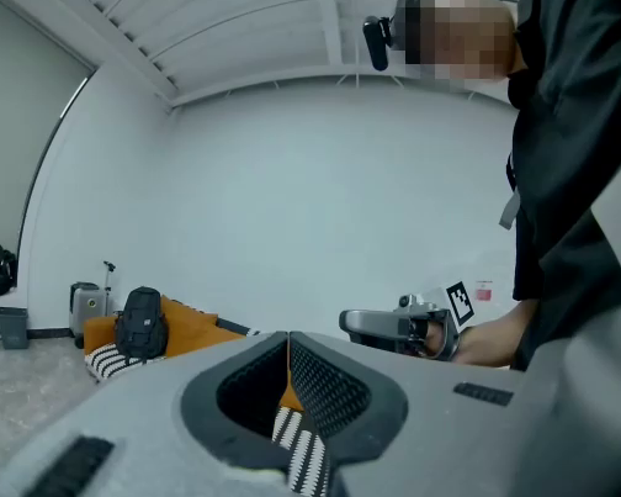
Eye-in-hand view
What's the camera's distance to the point at (160, 274) (feet)?
=> about 4.2 feet
Give the pixel coordinates of a backpack.
=> (142, 326)
The point at (346, 162) and the point at (207, 167): which of them is farther from the lens?
=> the point at (207, 167)
